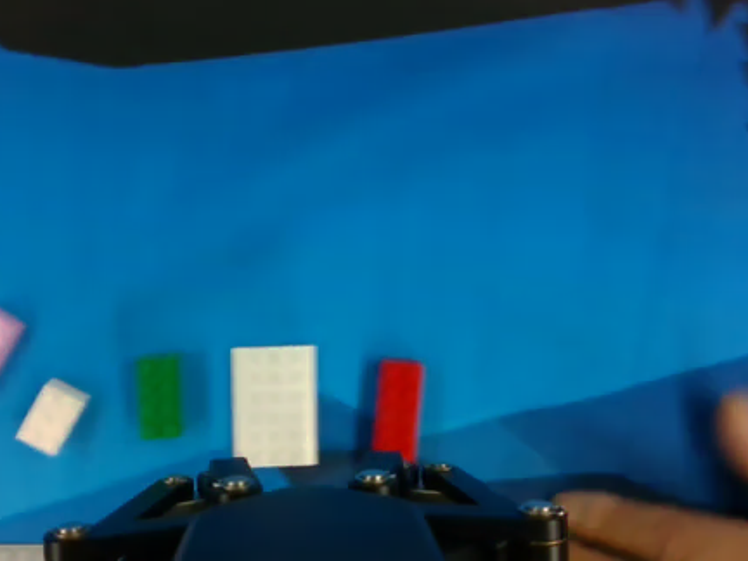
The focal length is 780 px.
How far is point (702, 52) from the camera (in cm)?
30.4
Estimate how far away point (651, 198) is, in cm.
30.9
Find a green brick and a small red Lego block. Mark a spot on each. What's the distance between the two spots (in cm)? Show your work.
Green brick: at (158, 369), depth ~ 30.4 cm
Small red Lego block: at (400, 373), depth ~ 30.7 cm
Offset across the image ~ 9.5 cm
Depth offset = 30.7 - 30.4 = 0.3 cm
Distance = sqrt(offset across the image**2 + depth offset**2) = sqrt(9.5**2 + 0.3**2) = 9.5 cm
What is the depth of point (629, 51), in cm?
30.4
